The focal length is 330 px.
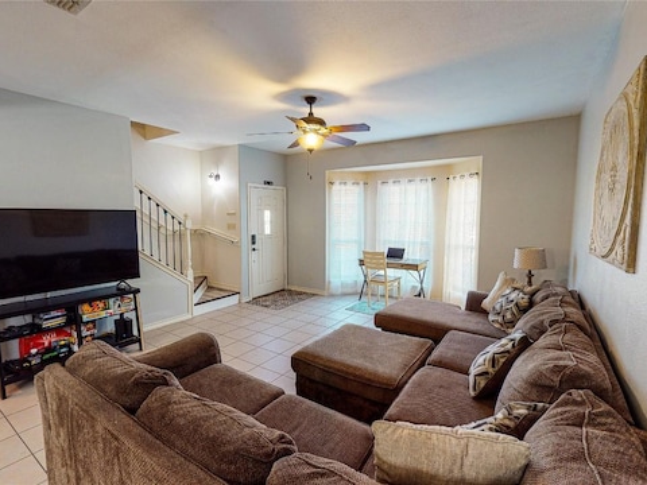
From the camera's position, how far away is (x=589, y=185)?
282cm

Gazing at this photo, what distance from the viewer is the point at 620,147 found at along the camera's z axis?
5.63 ft

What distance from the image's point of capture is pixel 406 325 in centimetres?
331

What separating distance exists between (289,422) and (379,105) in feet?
10.1

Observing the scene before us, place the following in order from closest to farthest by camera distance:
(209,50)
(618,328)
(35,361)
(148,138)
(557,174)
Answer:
1. (618,328)
2. (209,50)
3. (35,361)
4. (557,174)
5. (148,138)

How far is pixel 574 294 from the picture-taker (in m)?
2.91

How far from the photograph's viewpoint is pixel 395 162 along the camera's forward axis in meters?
5.16

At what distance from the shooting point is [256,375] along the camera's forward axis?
3.17 metres

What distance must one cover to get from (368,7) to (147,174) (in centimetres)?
472

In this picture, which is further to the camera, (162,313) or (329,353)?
(162,313)

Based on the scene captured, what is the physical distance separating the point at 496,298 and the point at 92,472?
11.2 feet

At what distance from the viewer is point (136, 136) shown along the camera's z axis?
17.2ft

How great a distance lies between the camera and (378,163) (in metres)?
5.33

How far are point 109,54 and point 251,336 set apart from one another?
3.12 metres

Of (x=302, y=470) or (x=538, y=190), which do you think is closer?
(x=302, y=470)

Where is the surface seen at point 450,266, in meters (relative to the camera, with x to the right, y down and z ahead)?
(1.99, 0.37, 5.22)

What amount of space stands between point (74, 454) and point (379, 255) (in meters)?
4.28

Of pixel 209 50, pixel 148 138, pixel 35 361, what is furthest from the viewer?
pixel 148 138

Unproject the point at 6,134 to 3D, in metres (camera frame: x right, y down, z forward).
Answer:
(-2.92, -1.00, 3.07)

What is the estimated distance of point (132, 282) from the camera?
4156mm

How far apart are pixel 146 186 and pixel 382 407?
16.4ft

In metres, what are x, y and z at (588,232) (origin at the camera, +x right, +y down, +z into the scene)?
(2.18, -0.08, 2.74)

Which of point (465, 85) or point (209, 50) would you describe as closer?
point (209, 50)
